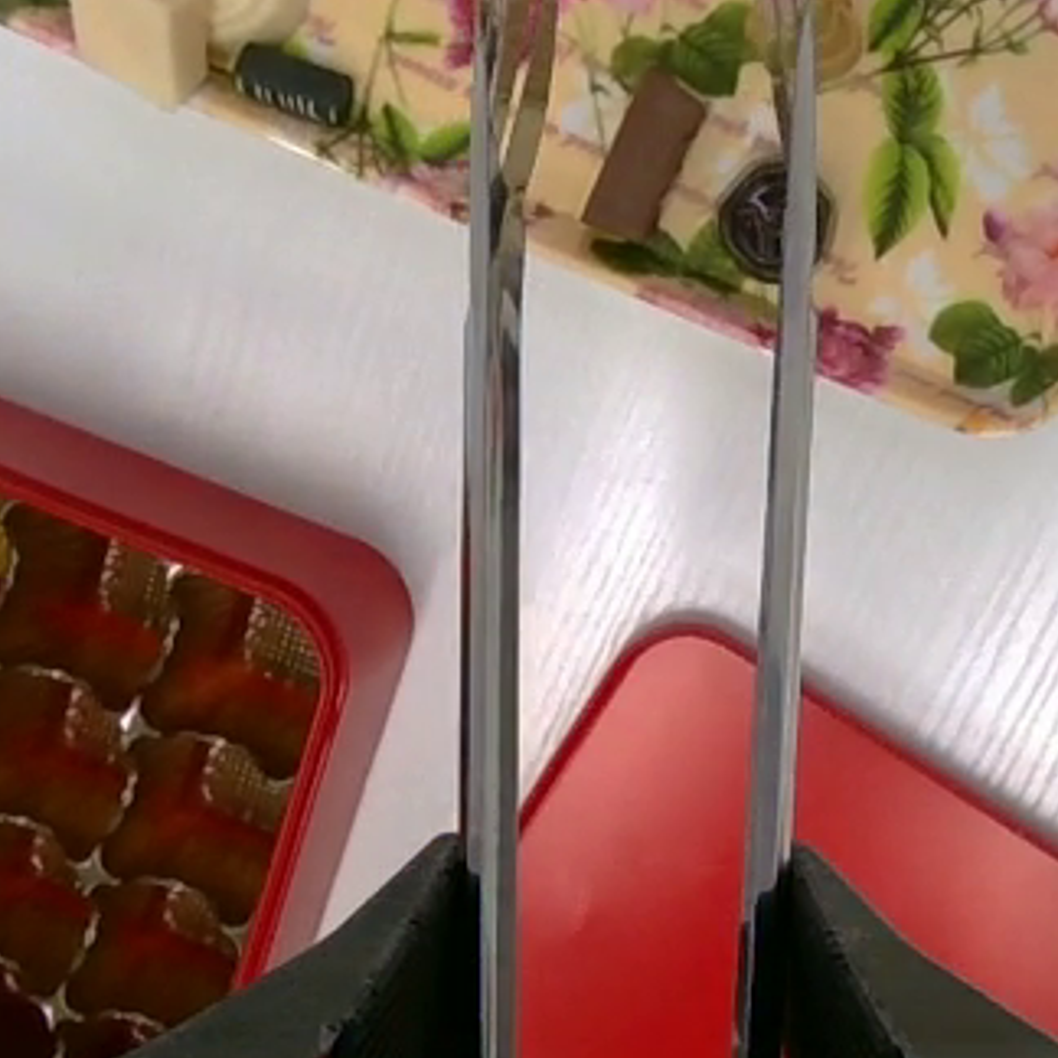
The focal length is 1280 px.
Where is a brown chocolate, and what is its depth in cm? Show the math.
Position in the image: (657, 128)
Endpoints: (612, 234), (678, 84)
Size in pixels = √((678 − 612)² + (234 − 84)²) = 164 px
Physical size ≈ 3.5 cm
Depth = focal length × physical size ÷ size in pixels = 1280 × 3.5 ÷ 164 = 27.3 cm
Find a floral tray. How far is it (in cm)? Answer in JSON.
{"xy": [1026, 80], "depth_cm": 28.2}
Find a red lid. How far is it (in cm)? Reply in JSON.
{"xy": [628, 873], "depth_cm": 35.0}
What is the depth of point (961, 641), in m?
0.32
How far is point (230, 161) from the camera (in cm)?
31.1
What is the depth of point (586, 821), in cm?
34.7
